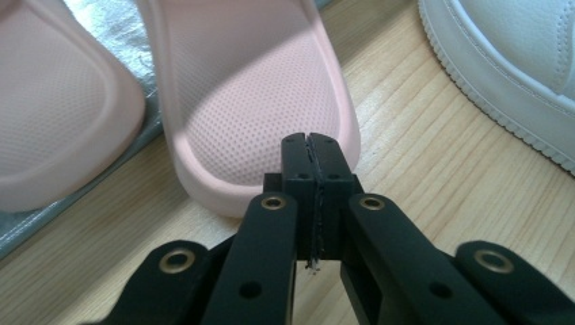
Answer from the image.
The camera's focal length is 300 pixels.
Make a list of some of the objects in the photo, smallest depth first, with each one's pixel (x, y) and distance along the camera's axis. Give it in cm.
- pink slipper: [235, 79], 13.2 cm
- pink slipper: [69, 109], 13.3 cm
- white shoe: [513, 60], 14.4 cm
- silver foil sheet: [118, 25], 20.1 cm

